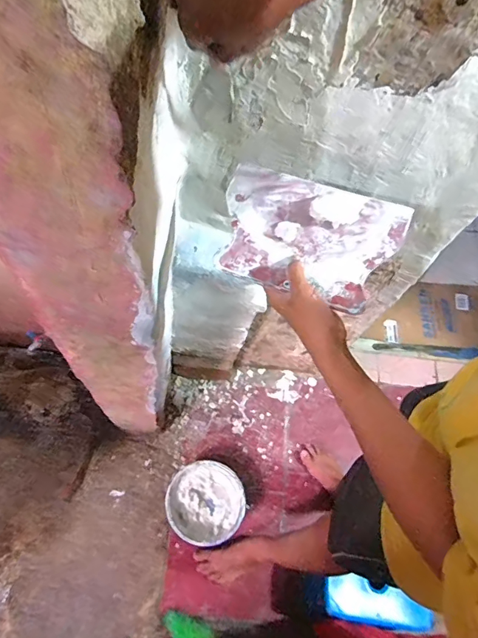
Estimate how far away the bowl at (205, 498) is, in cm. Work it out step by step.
Edge pixels: (205, 460), (205, 548)
True size: about 23.6 cm
Size in pixels = 548 - 460 = 88 px
Focal length: about 440 px
Depth = focal length * true size / size in pixels = 440 * 23.6 / 88 = 118.0 cm
